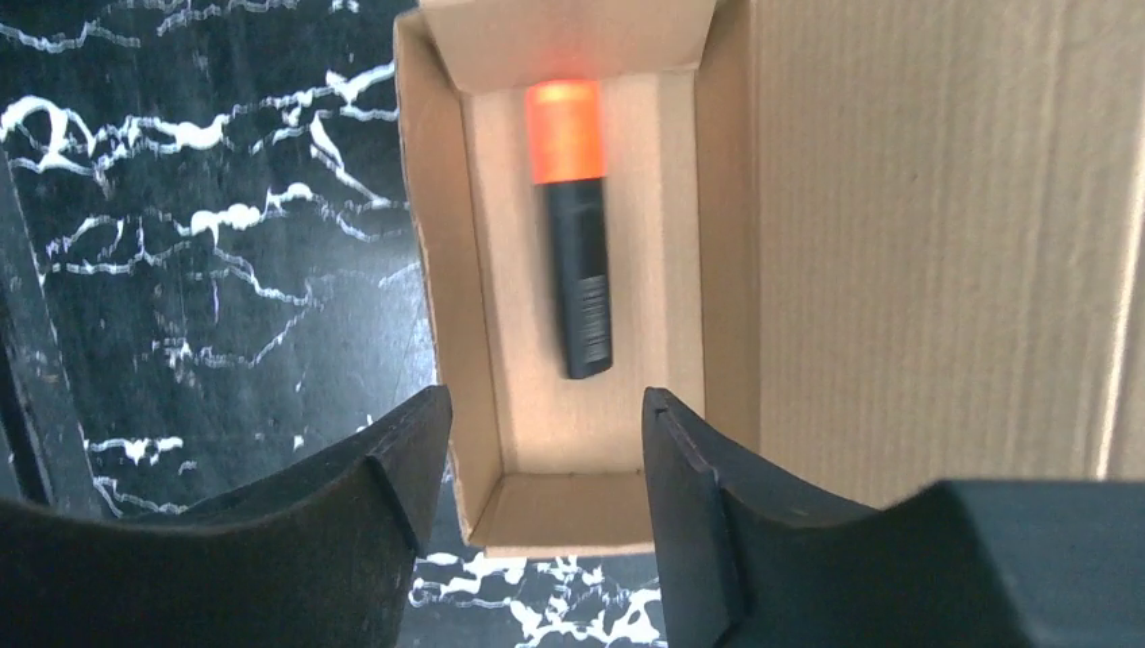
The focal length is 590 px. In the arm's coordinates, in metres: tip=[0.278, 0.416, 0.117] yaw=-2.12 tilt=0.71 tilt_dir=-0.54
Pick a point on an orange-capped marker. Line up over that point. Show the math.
Orange-capped marker: pixel (579, 257)
Spot straight below the gripper: (554, 337)
Gap right in the picture ≈ 0.010 m
Gap up in the picture ≈ 0.033 m
Picture right, in the arm's axes = (cos(yaw), sin(yaw)) = (cos(-2.12), sin(-2.12)) = (-0.522, -0.853)
Picture up, in the arm's axes = (-sin(yaw), cos(yaw)) = (0.853, -0.522)
Move = gap right × picture right + gap up × picture up = 0.010 × (-0.522, -0.853) + 0.033 × (0.853, -0.522) = (0.023, -0.026) m
Goal = tip + move = (0.278, 0.416) + (0.023, -0.026) = (0.301, 0.390) m
Distance to move = √(0.023² + (-0.026)²) = 0.035 m
Lined up before moving (within 0.02 m)? 0.035 ≥ 0.02, so no
